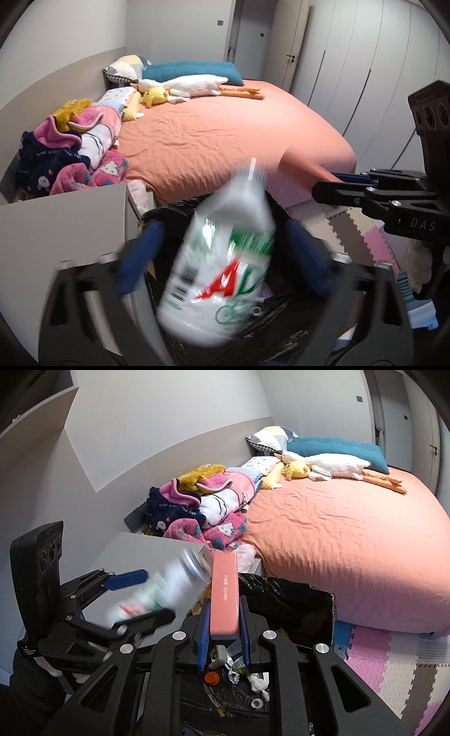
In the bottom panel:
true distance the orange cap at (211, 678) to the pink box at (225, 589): 45 cm
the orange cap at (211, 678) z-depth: 42 cm
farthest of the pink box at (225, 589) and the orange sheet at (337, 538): The orange sheet
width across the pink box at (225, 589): 2 cm
